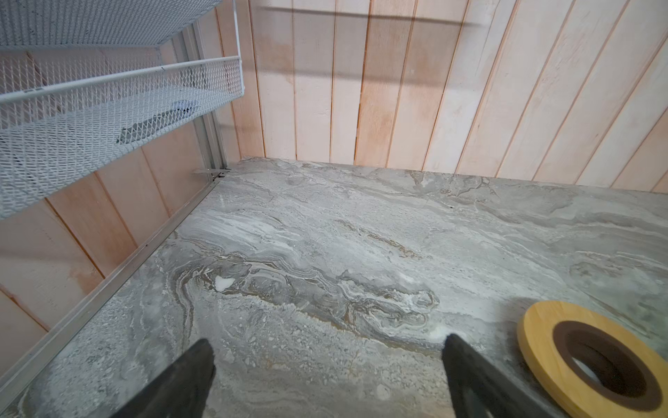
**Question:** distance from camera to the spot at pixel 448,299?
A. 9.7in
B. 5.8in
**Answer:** A. 9.7in

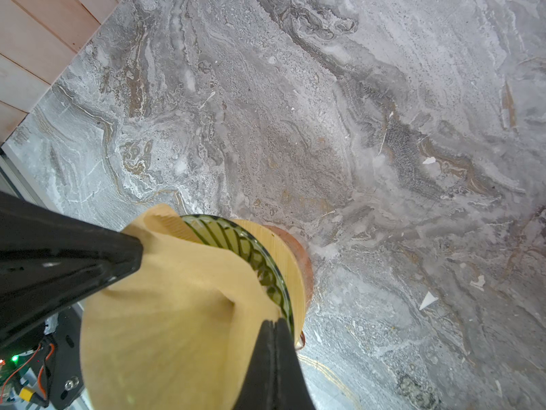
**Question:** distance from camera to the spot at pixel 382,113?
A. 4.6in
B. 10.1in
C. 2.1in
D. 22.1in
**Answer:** B. 10.1in

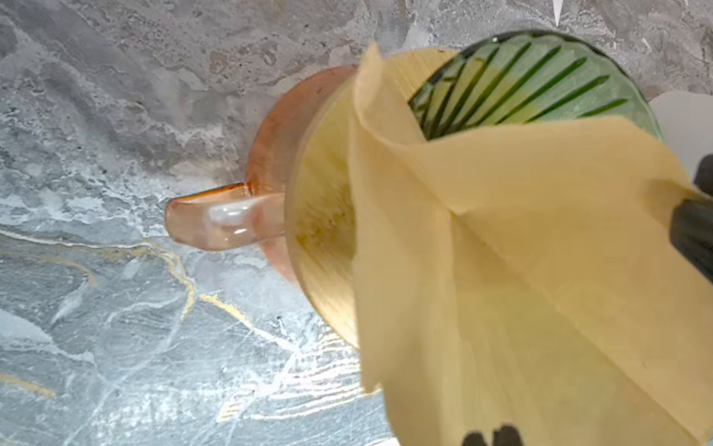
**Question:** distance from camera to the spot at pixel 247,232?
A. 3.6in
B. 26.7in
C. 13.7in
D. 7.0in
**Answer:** D. 7.0in

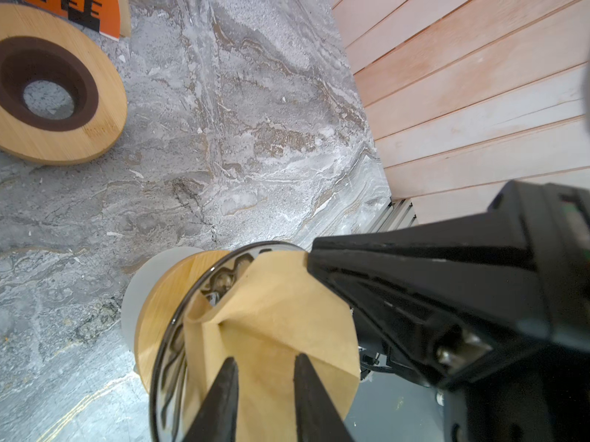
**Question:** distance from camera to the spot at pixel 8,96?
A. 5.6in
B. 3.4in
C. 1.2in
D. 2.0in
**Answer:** A. 5.6in

